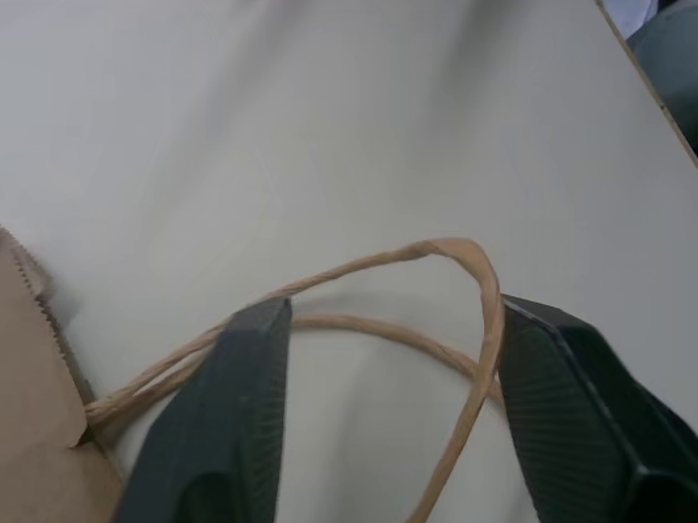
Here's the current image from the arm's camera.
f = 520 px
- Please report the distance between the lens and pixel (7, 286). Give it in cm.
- 14.1 cm
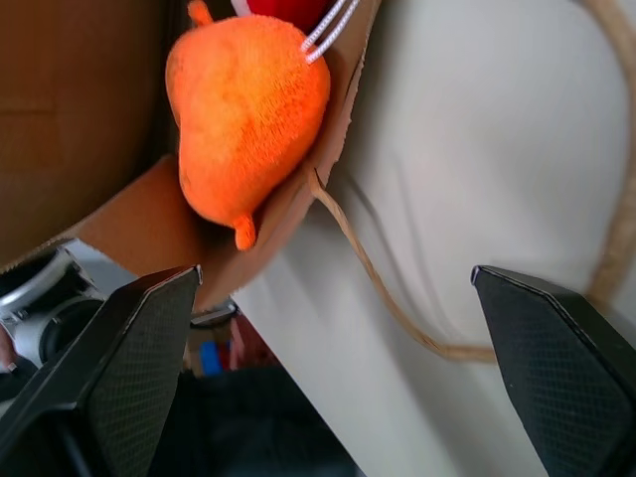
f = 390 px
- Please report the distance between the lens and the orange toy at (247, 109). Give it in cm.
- 12.3 cm
